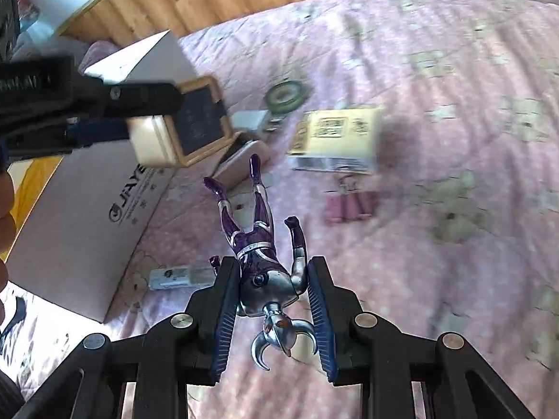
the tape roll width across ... 48 mm
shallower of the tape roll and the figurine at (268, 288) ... the figurine
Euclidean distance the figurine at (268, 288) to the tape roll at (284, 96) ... 254 mm
